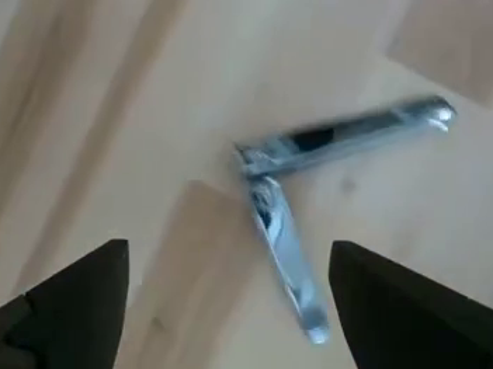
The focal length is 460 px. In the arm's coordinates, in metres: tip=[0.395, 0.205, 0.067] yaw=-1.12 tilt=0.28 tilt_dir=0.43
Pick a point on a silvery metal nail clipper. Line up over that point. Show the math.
Silvery metal nail clipper: pixel (284, 243)
Going straight down, the gripper lands at: (211, 211)
Error right in the picture ≈ 0.029 m
Error up in the picture ≈ -0.012 m
Picture right, in the arm's axes = (cos(yaw), sin(yaw)) = (cos(-1.12), sin(-1.12)) = (0.436, -0.900)
Picture up, in the arm's axes = (-sin(yaw), cos(yaw)) = (0.900, 0.436)
Move = error right * picture right + error up * picture up = 0.029 * (0.436, -0.900) + (-0.012) * (0.900, 0.436) = (0.002, -0.031) m
Goal = tip + move = (0.395, 0.205) + (0.002, -0.031) = (0.397, 0.174) m
Distance to move = sqrt(0.002^2 + (-0.031)^2) = 0.031 m
Lined up already (within 0.02 m)? 0.031 >= 0.02, so no
